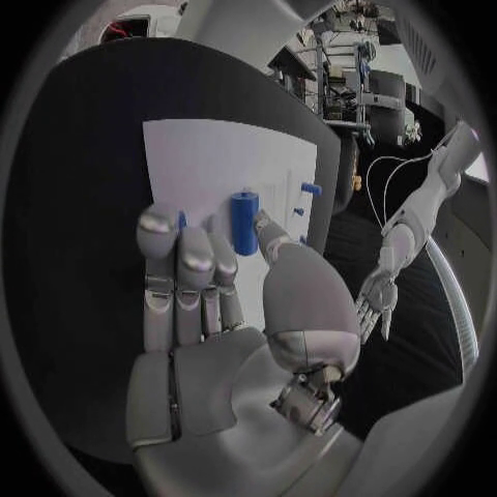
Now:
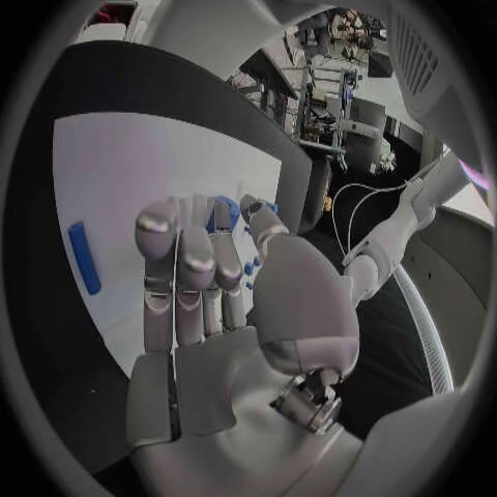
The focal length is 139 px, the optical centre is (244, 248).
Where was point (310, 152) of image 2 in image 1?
[338, 132]
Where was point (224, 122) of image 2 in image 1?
[272, 116]
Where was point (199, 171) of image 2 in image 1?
[259, 159]
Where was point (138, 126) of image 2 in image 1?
[212, 123]
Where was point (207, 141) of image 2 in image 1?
[263, 134]
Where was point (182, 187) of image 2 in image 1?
[248, 174]
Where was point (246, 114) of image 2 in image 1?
[287, 107]
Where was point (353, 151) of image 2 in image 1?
[378, 125]
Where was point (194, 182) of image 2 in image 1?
[256, 169]
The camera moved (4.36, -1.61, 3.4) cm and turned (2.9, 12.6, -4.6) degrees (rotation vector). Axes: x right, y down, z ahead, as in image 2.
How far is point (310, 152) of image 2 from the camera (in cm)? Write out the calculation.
Same point in image 1: (338, 132)
Lens distortion: too large to triangulate
Depth ≈ 117.7 cm
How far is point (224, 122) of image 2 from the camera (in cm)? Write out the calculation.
Same point in image 1: (272, 116)
Lens distortion: too large to triangulate
Depth ≈ 15.9 cm
